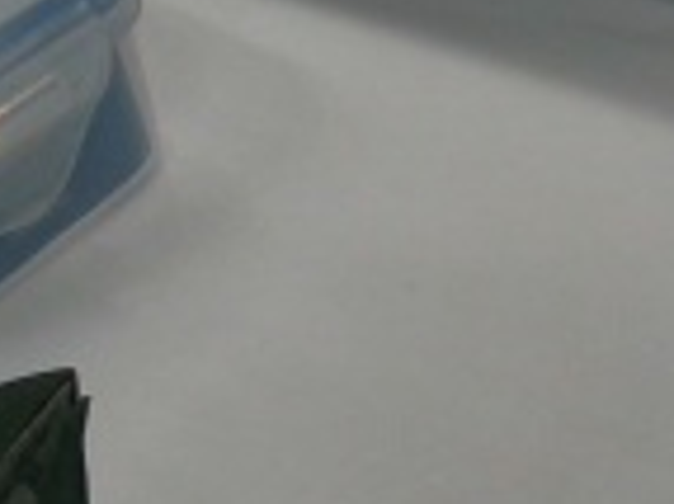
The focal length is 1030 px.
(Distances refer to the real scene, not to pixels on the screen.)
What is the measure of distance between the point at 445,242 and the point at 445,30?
68 mm

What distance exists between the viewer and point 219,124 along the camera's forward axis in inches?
9.17

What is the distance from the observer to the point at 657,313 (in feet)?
0.613

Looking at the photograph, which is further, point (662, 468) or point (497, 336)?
point (497, 336)

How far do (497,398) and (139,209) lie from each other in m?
0.087

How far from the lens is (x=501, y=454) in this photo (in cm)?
17.0

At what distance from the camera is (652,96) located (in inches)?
8.94

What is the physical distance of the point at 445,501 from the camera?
0.540 ft

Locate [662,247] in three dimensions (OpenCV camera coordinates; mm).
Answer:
(62, -1, 197)

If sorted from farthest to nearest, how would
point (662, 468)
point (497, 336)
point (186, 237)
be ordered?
point (186, 237) > point (497, 336) > point (662, 468)

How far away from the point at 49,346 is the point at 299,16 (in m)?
0.108

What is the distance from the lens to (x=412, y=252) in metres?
0.202

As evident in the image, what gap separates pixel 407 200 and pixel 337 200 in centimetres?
1.5

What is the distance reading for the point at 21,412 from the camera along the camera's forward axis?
0.283 feet

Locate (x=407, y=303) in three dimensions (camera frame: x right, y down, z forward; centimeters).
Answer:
(1.3, 1.0, 19.3)

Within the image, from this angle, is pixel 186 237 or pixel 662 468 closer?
pixel 662 468

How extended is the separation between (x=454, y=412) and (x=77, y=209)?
0.285ft

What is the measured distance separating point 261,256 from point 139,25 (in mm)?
86

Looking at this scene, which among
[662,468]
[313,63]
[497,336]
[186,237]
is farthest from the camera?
[313,63]

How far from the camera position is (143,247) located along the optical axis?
8.26 inches

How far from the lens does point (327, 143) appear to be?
226 millimetres

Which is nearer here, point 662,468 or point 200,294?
point 662,468

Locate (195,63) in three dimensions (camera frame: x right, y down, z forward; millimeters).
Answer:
(-33, -44, 249)
